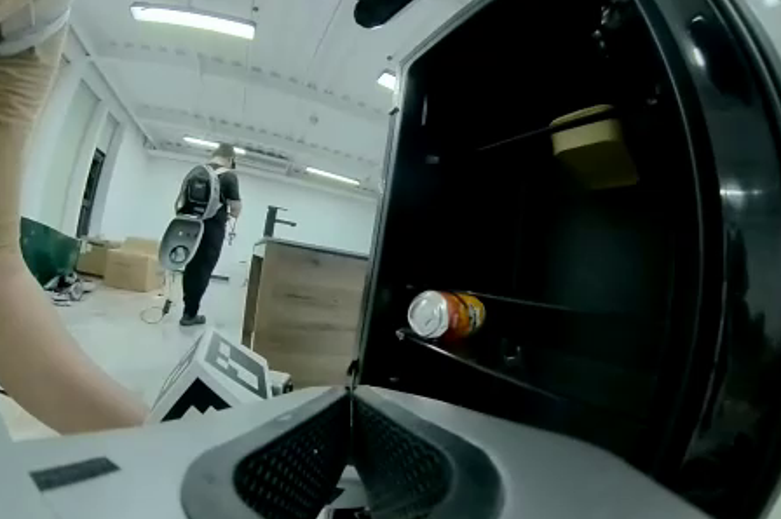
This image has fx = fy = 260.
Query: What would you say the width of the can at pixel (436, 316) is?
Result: About 0.057 m.
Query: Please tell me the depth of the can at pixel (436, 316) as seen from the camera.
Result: About 0.299 m.
